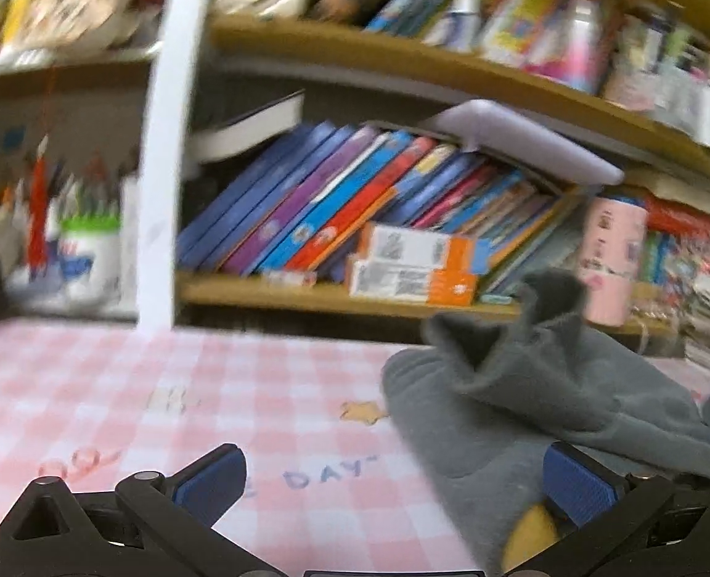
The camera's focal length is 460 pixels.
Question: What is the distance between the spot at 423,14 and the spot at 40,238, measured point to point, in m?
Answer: 0.516 metres

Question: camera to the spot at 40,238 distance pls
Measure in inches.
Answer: 16.6 inches

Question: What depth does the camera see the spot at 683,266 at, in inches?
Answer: 23.9 inches

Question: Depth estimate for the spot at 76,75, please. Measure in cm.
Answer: 49.5 centimetres

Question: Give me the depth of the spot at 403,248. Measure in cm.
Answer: 49.6 centimetres

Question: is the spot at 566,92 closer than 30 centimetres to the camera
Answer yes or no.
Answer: no

